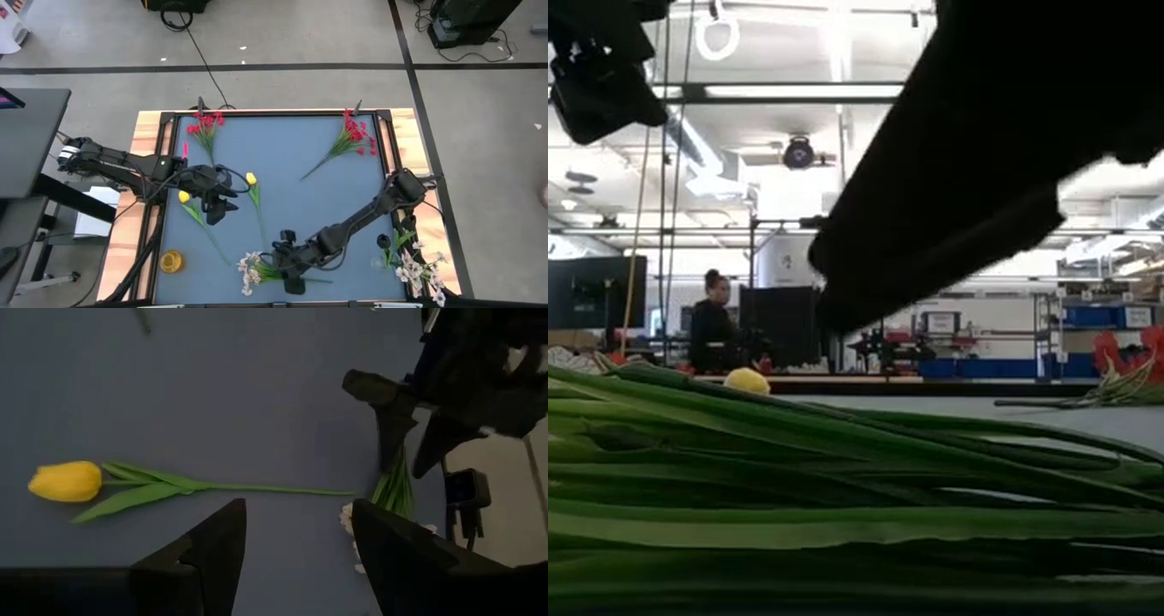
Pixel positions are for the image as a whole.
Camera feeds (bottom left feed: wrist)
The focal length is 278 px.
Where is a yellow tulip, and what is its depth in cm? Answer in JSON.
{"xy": [66, 482], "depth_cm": 21.9}
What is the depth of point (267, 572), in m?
0.28
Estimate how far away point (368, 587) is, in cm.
30.6
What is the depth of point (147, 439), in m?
0.28
